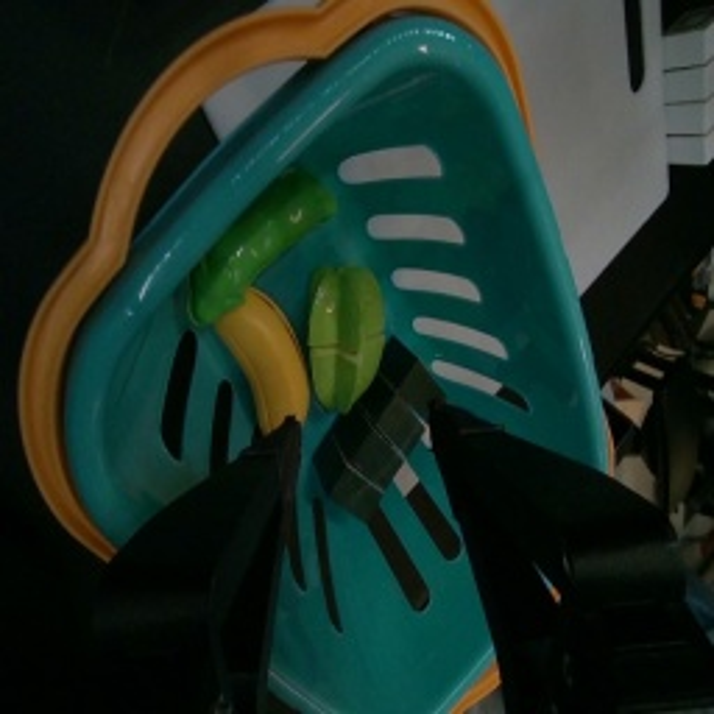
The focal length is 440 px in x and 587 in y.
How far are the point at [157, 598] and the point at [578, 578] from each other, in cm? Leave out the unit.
7
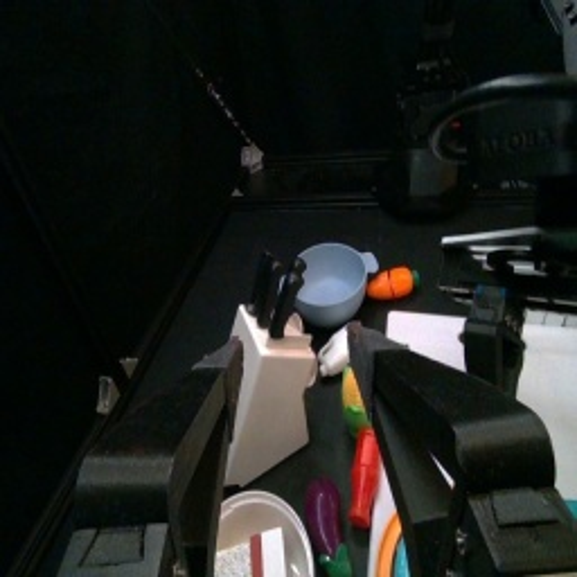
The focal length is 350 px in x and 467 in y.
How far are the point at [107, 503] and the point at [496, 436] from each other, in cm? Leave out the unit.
8
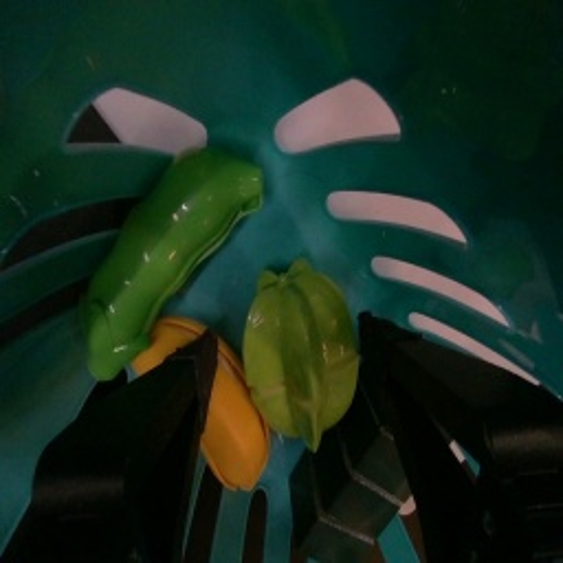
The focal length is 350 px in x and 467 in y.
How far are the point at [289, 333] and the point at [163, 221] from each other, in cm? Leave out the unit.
6
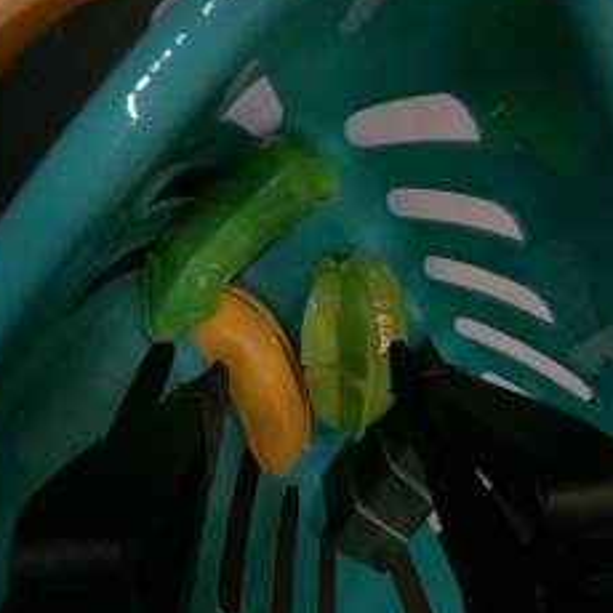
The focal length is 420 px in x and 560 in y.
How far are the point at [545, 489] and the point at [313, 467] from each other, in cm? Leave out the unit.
19
